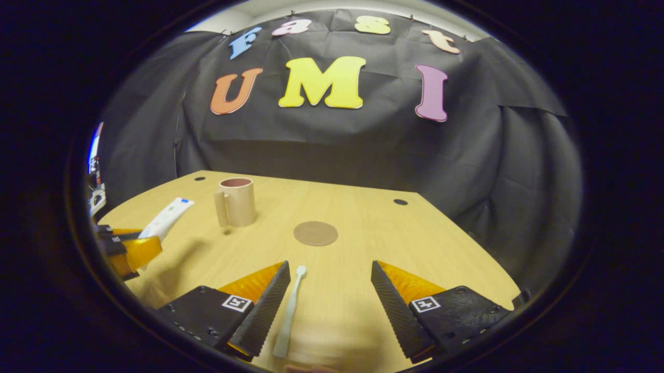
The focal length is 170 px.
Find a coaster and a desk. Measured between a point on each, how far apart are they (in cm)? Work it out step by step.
Coaster: at (315, 233), depth ~ 33.8 cm
Desk: at (363, 248), depth ~ 29.8 cm
Offset in the image plane ~ 9.8 cm
Depth offset = 33.8 - 29.8 = 4.0 cm
Straight-line distance = sqrt(offset in the image plane**2 + depth offset**2) = sqrt(9.8**2 + 4.0**2) = 10.6 cm
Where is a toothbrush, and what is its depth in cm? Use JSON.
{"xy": [289, 311], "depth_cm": 14.7}
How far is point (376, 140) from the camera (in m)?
0.60
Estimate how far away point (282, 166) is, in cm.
69.1
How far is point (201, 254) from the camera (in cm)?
20.2
